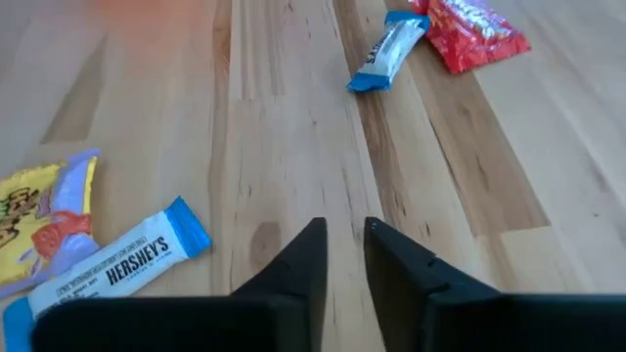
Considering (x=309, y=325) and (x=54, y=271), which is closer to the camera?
(x=309, y=325)

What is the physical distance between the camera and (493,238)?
16.7 cm

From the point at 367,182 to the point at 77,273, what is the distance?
157 millimetres

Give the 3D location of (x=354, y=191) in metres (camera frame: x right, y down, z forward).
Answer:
(0.020, 0.008, 0.183)

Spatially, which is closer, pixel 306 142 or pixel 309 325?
pixel 309 325

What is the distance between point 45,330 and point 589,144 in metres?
0.255

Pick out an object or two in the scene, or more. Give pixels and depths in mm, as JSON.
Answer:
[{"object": "blue-and-white bar", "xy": [116, 264], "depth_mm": 157}, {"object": "yellow packet", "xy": [40, 220], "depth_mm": 159}]

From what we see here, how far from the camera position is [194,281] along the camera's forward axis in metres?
0.161

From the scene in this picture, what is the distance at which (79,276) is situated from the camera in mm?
154

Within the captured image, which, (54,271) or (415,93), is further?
(415,93)

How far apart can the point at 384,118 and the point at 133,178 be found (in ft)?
0.531

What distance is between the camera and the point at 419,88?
221mm

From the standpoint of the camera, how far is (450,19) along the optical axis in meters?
0.238

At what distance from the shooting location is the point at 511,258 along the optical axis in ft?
0.527

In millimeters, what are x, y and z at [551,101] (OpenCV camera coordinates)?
(156, -50, 211)

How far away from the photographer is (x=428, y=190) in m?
0.182

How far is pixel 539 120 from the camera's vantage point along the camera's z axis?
0.203 metres

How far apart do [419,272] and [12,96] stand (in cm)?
30.7
